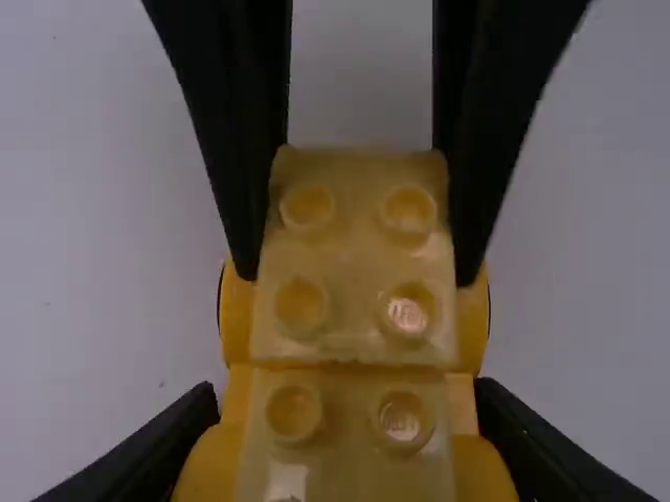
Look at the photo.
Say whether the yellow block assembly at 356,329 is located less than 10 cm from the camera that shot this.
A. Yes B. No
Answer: A. Yes
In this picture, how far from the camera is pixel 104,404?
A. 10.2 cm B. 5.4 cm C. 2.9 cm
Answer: A. 10.2 cm
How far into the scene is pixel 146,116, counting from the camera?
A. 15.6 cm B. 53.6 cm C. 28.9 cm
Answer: A. 15.6 cm
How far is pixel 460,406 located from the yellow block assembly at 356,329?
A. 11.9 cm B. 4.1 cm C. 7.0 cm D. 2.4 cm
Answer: D. 2.4 cm
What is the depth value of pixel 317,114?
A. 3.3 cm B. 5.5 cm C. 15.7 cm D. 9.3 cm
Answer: C. 15.7 cm
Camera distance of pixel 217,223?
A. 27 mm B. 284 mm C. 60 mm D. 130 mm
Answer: D. 130 mm
